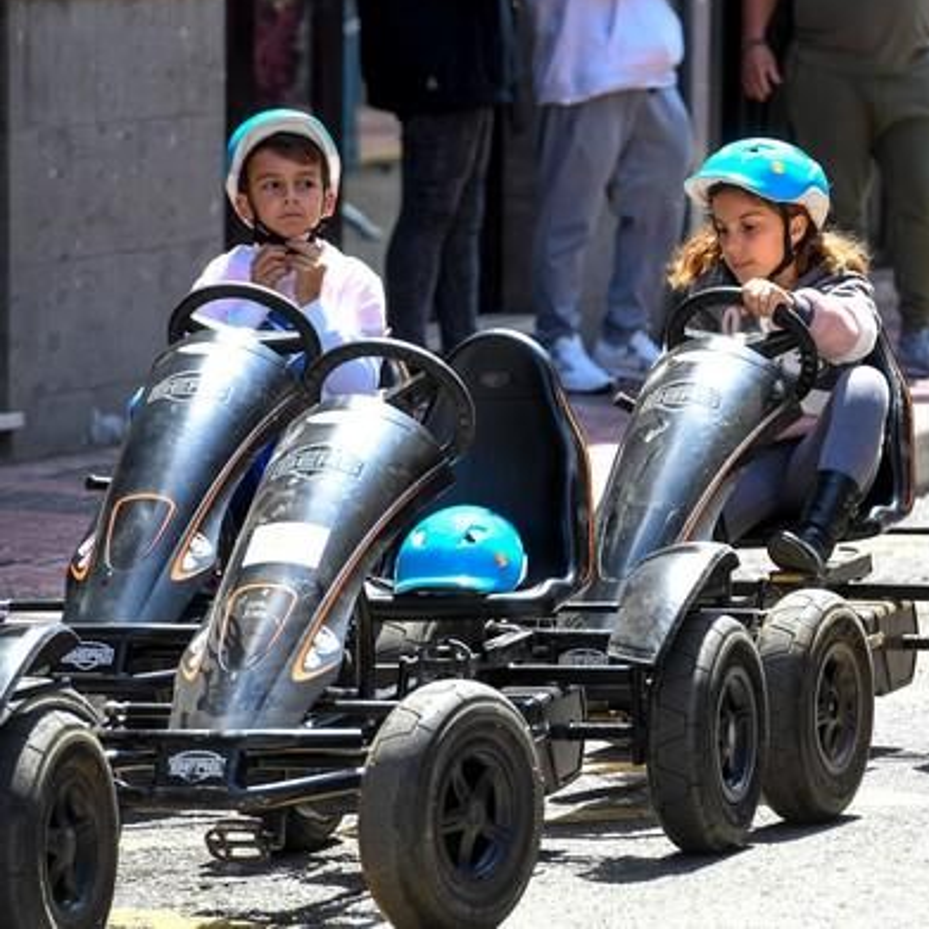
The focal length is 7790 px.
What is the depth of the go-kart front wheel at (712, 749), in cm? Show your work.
Opposite edges: (712, 614), (693, 855)
Actual size ≈ 39.3 cm
Size in pixels = √((712 - 693)² + (855 - 614)²) = 242 px
Depth = focal length · actual size / size in pixels = 7790 · 39.3 / 242 = 1265.1 cm
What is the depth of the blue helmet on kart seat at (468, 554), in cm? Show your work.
Opposite edges: (395, 556), (528, 558)
Actual size ≈ 22.3 cm
Size in pixels = √((528 - 395)² + (558 - 556)²) = 133 px
Depth = focal length · actual size / size in pixels = 7790 · 22.3 / 133 = 1306.1 cm
